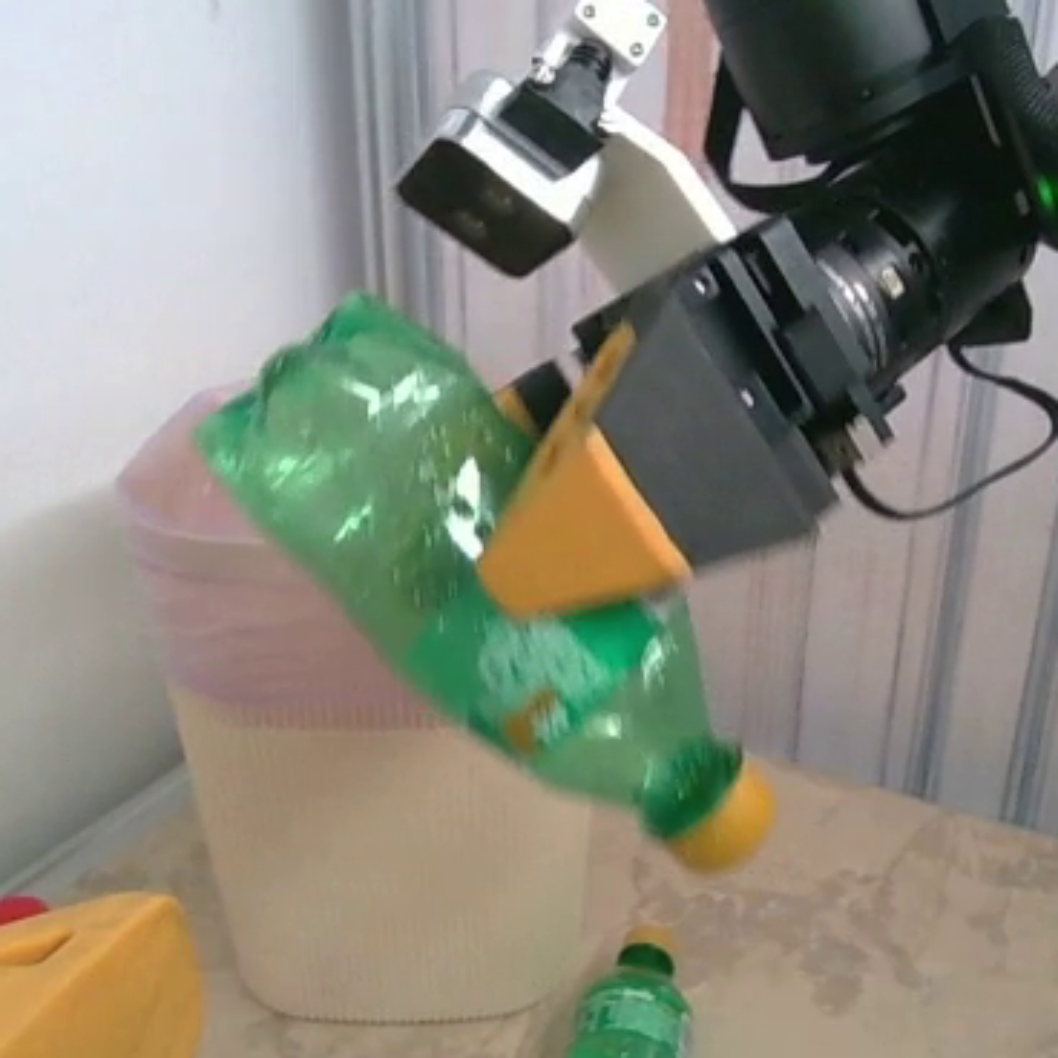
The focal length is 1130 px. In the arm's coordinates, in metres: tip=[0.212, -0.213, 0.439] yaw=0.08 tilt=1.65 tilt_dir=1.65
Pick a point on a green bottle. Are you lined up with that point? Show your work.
Green bottle: pixel (349, 455)
Spot straight below the gripper: below the picture
Error right in the picture: about -0.056 m
Error up in the picture: about 0.150 m
Picture right, in the arm's axes = (cos(yaw), sin(yaw)) = (cos(0.08), sin(0.08)) = (0.997, 0.080)
Picture up, in the arm's axes = (-sin(yaw), cos(yaw)) = (-0.080, 0.997)
Move = error right * picture right + error up * picture up = -0.056 * (0.997, 0.080) + 0.150 * (-0.080, 0.997) = (-0.068, 0.145) m
New position = tip + move = (0.212, -0.213) + (-0.068, 0.145) = (0.144, -0.068) m
Length of the move = sqrt((-0.068)^2 + 0.145^2) = 0.160 m
Lined up (within 0.02 m)? 0.160 >= 0.02, so no
